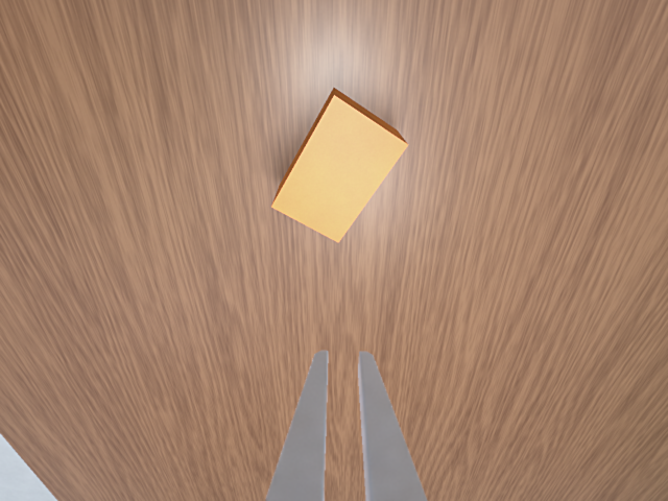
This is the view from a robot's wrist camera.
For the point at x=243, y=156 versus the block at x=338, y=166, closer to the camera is the block at x=338, y=166.
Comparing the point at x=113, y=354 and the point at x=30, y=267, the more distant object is the point at x=113, y=354.
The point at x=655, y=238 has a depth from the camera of eleven inches.
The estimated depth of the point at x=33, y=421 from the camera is sixteen inches.
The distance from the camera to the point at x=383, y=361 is fourteen inches.
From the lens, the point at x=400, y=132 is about nine inches away.
